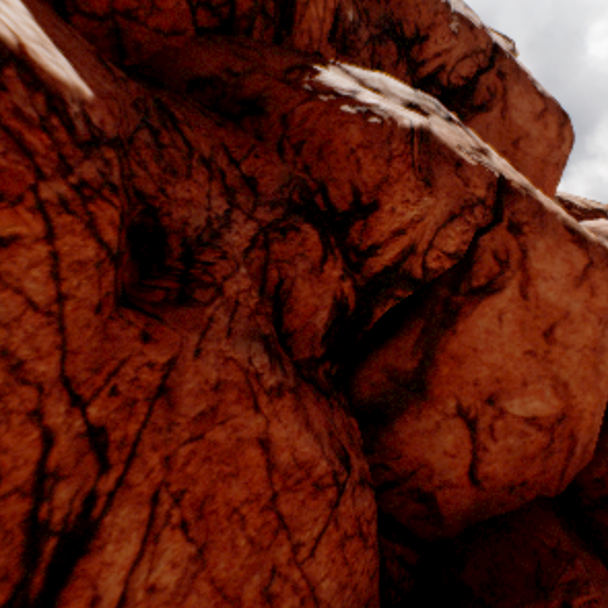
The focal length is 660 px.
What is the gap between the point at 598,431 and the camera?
22134 millimetres

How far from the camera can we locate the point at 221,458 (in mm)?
12224

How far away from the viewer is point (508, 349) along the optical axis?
1967 cm

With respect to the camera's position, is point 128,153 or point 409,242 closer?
point 128,153

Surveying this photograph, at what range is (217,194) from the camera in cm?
1376

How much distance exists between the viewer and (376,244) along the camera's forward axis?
53.4ft

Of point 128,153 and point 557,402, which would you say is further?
point 557,402

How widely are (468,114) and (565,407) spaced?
1707 centimetres

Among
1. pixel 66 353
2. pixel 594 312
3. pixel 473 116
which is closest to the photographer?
pixel 66 353

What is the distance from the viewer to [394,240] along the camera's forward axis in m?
16.3

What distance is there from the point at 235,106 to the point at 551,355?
12186 mm

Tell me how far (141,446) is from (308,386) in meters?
4.66

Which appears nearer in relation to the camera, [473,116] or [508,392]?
[508,392]

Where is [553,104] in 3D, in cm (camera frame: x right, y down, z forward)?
(1400, -1125, 3431)

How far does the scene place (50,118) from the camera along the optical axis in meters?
9.08

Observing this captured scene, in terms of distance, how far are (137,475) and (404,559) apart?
32.2 feet

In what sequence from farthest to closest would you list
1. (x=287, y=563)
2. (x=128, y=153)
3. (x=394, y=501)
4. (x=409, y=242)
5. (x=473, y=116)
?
(x=473, y=116) > (x=394, y=501) > (x=409, y=242) > (x=287, y=563) > (x=128, y=153)

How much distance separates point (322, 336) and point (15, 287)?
317 inches

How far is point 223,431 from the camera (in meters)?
12.2

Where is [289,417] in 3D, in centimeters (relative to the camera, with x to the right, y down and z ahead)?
(-16, 216, 1343)

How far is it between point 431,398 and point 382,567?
4797 mm

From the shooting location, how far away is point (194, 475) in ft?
39.0

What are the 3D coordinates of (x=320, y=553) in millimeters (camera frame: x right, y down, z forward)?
(468, 4933, 13826)
